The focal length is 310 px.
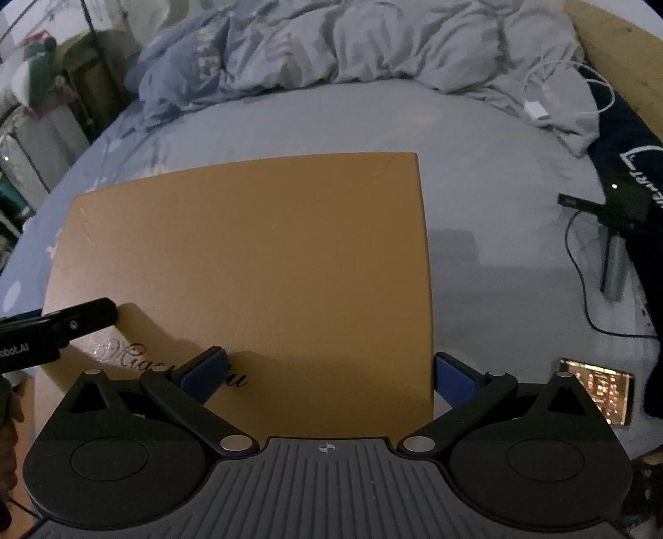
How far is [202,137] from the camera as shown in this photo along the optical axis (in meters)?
0.657

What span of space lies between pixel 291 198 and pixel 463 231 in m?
0.334

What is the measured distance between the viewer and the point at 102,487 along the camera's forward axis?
3.5cm

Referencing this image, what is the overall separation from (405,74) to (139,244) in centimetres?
84.1

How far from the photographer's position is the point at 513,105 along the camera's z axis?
23.68 inches

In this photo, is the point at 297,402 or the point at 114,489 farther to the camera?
the point at 297,402

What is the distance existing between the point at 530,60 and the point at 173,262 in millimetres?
1001

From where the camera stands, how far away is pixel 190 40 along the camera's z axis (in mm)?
690

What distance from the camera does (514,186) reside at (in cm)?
45.9

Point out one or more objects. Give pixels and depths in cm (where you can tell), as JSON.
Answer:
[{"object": "white charger", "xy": [536, 110], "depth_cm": 57.4}, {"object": "lit phone", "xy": [596, 389]}]

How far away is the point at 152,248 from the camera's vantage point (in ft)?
0.530

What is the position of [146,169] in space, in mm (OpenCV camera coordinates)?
(-437, -257, 622)

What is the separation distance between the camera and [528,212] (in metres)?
0.425

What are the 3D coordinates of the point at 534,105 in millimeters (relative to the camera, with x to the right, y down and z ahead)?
(526, -437, 578)

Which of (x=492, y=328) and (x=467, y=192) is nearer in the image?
(x=492, y=328)

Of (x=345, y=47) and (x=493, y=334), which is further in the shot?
(x=345, y=47)

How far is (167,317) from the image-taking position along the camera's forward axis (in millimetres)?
144

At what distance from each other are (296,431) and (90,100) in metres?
1.718
